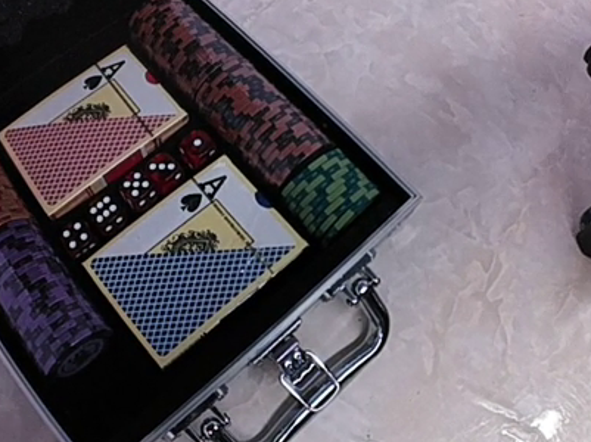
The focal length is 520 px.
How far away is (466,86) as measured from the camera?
0.33 metres

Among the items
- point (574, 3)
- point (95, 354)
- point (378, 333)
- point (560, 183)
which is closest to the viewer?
point (95, 354)

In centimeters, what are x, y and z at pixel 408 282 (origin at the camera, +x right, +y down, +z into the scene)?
(6.0, 3.3, 27.2)

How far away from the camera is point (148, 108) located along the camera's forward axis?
0.882ft

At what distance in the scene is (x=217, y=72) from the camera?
259mm

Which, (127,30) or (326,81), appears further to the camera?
(326,81)

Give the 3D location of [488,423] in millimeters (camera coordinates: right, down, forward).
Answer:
(99, 106, 245)

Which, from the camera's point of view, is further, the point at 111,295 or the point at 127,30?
the point at 127,30

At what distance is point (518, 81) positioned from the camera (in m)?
0.34

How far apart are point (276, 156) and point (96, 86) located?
0.11 m

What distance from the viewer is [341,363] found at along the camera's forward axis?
0.803 feet

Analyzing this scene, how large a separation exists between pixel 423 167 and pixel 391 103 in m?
0.05

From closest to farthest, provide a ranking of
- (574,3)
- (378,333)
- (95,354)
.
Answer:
1. (95,354)
2. (378,333)
3. (574,3)

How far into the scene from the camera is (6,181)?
9.45 inches

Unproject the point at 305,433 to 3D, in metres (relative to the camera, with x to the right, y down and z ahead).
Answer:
(0.004, 0.102, 0.237)

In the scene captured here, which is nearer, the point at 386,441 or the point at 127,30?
the point at 386,441

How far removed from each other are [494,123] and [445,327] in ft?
0.46

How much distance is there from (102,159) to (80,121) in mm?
28

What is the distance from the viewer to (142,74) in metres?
0.28

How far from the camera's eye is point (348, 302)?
238 millimetres

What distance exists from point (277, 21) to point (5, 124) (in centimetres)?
18.6

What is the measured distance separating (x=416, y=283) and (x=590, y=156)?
165 millimetres

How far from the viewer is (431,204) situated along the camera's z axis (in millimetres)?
291
